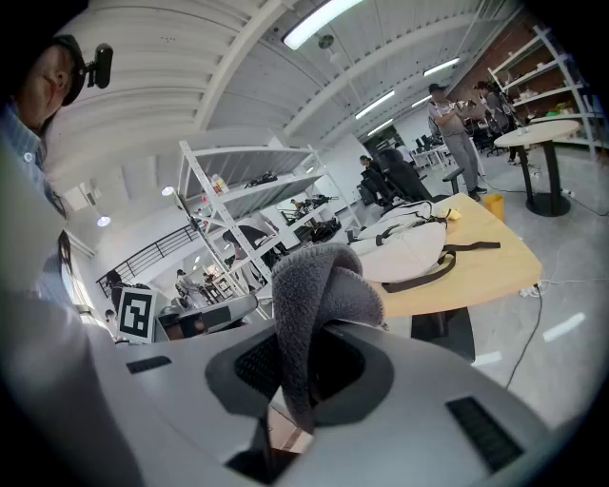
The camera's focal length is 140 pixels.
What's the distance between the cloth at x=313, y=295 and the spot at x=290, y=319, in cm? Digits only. 1.9
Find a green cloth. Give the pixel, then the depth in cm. Not found.
